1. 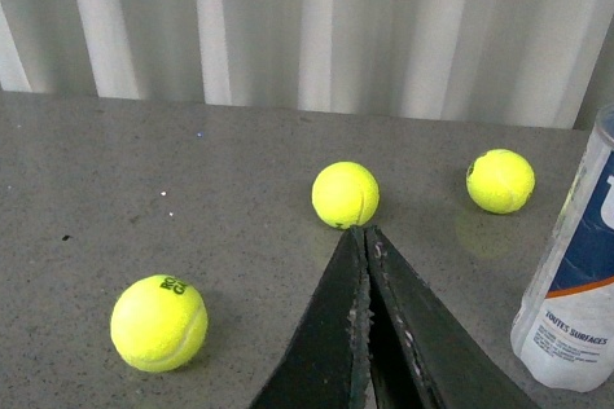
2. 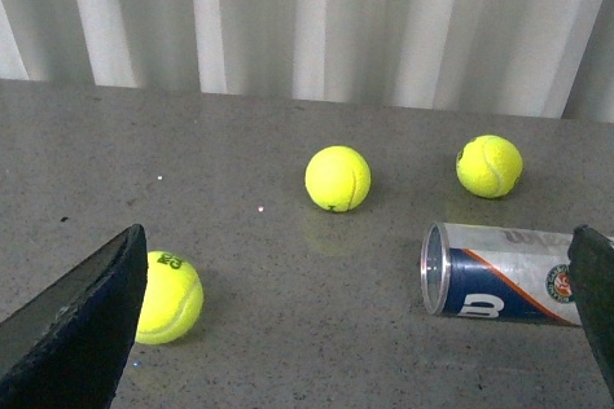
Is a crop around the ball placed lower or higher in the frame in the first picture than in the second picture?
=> lower
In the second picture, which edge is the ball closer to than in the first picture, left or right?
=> right
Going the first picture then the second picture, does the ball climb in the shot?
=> yes
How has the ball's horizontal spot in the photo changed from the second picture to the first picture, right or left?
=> left
